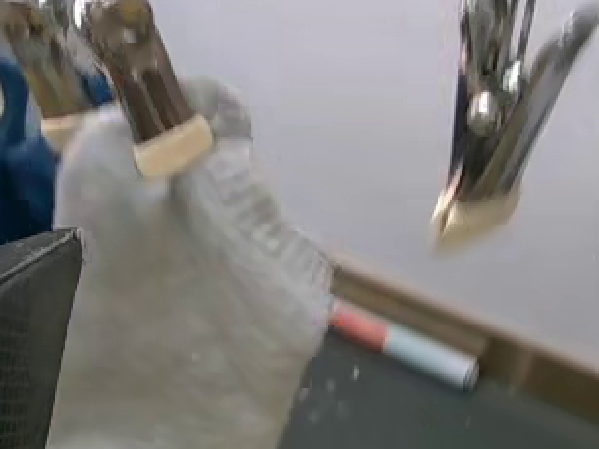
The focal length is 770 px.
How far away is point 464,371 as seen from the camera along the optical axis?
4.133 ft

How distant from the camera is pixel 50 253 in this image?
9.3 cm

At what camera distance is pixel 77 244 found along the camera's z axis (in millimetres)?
106

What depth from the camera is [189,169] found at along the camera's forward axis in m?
0.208

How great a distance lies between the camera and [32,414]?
0.282 feet

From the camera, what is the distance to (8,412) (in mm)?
78

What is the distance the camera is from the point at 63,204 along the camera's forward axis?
0.212 m
